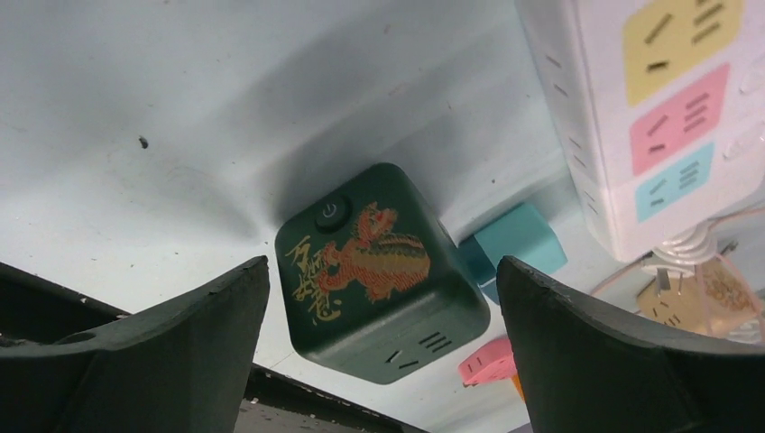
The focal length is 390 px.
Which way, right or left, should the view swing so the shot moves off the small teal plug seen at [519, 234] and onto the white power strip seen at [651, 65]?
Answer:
right
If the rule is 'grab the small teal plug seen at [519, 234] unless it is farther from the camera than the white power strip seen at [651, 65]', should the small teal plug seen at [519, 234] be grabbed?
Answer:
no
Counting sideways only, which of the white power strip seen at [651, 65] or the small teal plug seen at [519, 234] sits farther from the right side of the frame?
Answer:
the small teal plug
